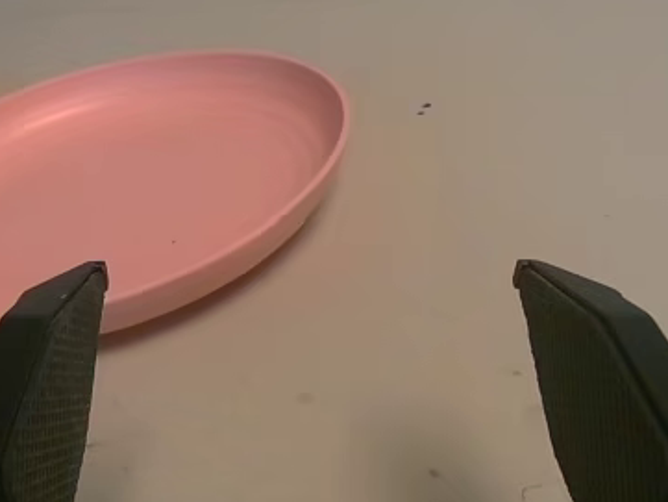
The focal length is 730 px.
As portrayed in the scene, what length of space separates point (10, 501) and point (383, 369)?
0.431 feet

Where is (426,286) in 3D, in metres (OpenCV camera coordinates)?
(0.028, 0.011, 0.227)

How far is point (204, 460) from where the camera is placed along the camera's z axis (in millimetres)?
181

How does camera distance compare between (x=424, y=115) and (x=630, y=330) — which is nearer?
(x=630, y=330)

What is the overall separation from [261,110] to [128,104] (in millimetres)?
74

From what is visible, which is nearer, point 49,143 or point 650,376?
point 650,376

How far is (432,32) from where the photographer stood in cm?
38.3

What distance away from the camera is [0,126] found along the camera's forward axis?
0.326 metres

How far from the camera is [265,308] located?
225mm

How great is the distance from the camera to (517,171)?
0.883 feet

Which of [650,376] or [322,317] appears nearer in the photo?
[650,376]

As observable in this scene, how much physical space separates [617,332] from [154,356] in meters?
0.146

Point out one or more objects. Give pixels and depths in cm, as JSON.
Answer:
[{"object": "pink plate", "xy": [102, 191], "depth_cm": 28.5}]

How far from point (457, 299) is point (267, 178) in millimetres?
93

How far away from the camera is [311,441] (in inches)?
7.22

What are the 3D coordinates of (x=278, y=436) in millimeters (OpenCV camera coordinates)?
(-14, 47, 186)

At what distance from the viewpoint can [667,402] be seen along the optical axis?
8.9 cm

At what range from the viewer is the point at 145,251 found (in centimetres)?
24.8
